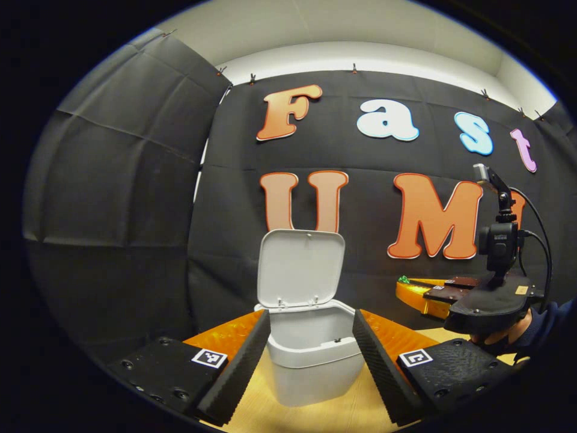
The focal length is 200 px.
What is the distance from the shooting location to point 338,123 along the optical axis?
0.738 metres

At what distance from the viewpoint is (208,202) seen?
879 mm

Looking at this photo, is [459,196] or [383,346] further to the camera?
[459,196]

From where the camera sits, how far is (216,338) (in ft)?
0.297

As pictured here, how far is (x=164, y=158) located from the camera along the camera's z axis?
694 mm

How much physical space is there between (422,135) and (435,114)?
0.185 metres

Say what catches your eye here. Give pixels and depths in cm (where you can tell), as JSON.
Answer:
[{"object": "white garbage bin", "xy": [314, 361], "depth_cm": 24.0}, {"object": "light wooden desktop", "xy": [309, 414]}]

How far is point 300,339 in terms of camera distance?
17.60 inches

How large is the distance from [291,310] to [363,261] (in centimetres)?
33.9

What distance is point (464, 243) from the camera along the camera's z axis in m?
0.478

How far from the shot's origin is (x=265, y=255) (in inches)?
16.87

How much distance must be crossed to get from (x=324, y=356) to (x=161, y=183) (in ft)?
2.898

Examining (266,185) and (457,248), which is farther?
(266,185)

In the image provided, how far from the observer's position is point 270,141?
83.7cm

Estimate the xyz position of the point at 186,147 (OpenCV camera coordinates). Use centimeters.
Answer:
(-51.9, -38.7, 80.9)

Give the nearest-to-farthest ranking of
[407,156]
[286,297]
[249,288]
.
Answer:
[286,297] → [407,156] → [249,288]

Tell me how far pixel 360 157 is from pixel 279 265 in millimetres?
546

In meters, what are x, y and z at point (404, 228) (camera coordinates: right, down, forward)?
(0.400, 0.048, 0.582)
